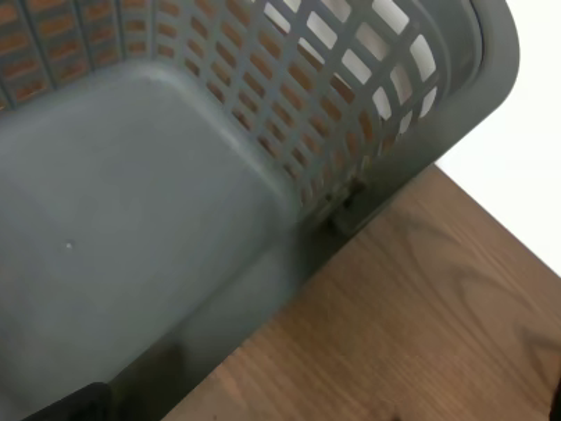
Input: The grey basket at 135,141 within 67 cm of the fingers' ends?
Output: yes
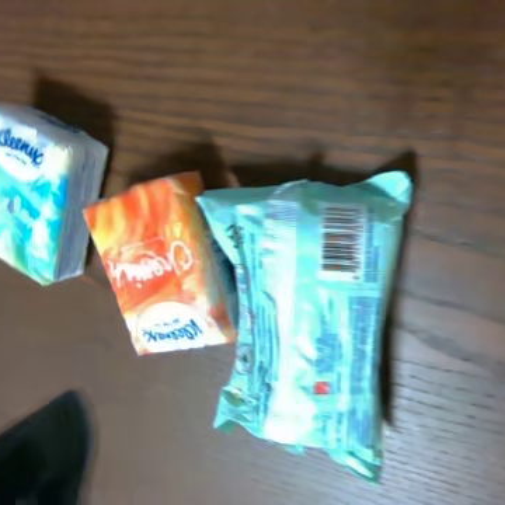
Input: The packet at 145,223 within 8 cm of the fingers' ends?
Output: no
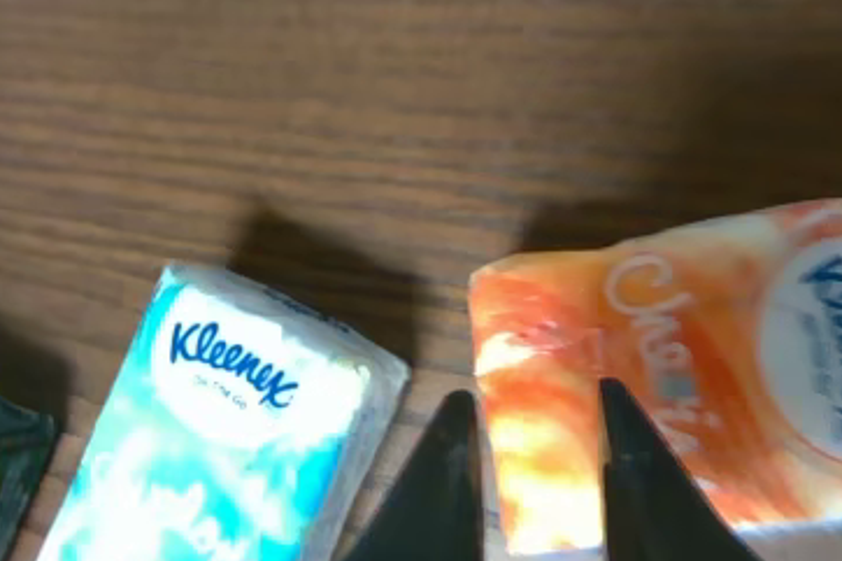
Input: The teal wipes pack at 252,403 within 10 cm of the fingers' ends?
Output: yes
